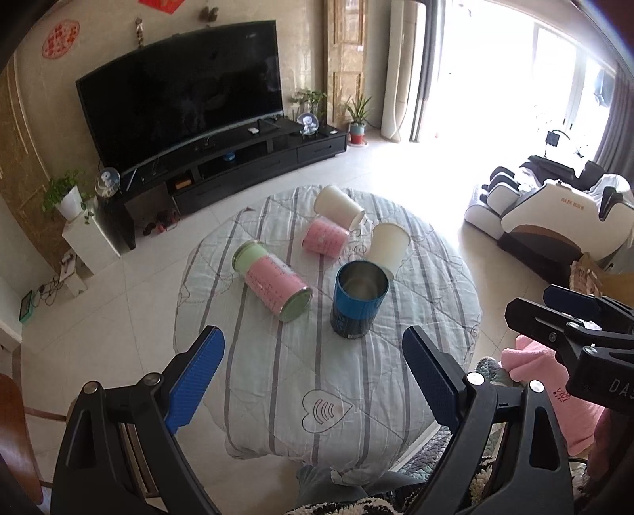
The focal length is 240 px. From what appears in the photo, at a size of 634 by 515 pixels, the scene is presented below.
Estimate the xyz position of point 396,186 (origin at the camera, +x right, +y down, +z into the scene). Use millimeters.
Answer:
(695, -607, 1863)

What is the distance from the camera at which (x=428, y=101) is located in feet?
6.968

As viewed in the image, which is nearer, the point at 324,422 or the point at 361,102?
the point at 324,422

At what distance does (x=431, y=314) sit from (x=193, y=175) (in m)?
1.657

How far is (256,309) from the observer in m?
0.393

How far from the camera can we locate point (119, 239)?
1.437 metres

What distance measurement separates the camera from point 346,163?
2.085 m

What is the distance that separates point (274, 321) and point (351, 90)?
2509 millimetres

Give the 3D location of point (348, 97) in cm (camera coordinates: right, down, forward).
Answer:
(38.3, -166.8, 207.9)

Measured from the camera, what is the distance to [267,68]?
4.563 ft

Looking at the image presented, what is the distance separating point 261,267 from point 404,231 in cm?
25.4

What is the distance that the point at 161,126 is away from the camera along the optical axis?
1.267 metres

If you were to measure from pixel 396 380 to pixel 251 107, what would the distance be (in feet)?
6.432

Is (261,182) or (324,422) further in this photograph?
(261,182)

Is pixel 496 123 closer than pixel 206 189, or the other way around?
pixel 206 189

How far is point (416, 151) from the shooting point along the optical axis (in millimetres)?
2328

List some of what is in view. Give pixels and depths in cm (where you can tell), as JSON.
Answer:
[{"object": "large TV", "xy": [182, 115], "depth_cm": 131.2}, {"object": "massage chair", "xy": [555, 214]}, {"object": "wooden chair", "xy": [16, 436]}, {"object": "blue can", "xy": [359, 299]}, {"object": "striped cloth", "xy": [277, 369], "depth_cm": 32.9}, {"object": "small pink cup", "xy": [325, 239], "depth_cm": 42.6}]

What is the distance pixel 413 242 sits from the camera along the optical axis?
0.483 m
